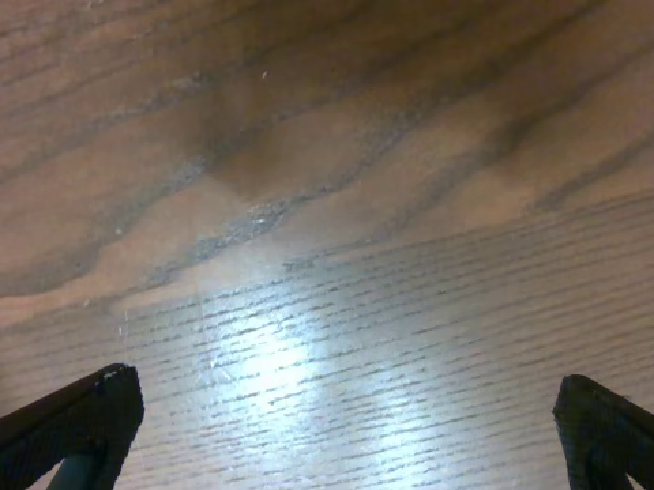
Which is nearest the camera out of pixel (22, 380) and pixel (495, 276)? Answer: Pixel (495, 276).
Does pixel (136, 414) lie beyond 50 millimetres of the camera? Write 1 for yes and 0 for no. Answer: 1
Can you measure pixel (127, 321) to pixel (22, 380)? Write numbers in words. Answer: Fifty-two millimetres.
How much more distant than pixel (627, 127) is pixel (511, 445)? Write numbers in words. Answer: Thirty-seven millimetres.
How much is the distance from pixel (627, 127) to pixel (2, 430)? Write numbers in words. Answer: One hundred sixty millimetres.
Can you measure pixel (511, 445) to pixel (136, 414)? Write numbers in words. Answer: One hundred thirty-two millimetres.
